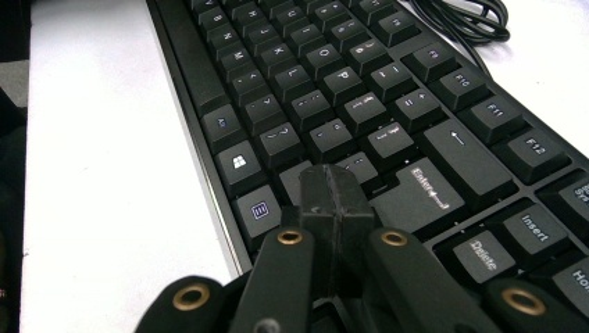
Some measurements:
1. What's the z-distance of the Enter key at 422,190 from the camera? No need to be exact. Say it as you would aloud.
Eleven centimetres
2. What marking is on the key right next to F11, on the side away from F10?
F12
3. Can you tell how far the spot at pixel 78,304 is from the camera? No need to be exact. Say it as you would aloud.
Twelve centimetres
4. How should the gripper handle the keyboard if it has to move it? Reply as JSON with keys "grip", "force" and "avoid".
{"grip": "by the outer frame edge", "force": "light but firm", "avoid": "pressing the keys or tugging the cable"}
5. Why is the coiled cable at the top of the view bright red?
It isn't red, the coiled cable is black.
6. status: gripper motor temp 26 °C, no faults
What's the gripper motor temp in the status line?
The gripper motor temp is 26 °C.
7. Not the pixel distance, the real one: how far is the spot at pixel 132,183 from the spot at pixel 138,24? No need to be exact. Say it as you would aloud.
Fourteen centimetres
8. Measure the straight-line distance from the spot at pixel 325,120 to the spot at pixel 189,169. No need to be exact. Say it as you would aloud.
Seven centimetres
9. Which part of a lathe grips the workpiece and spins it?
the chuck
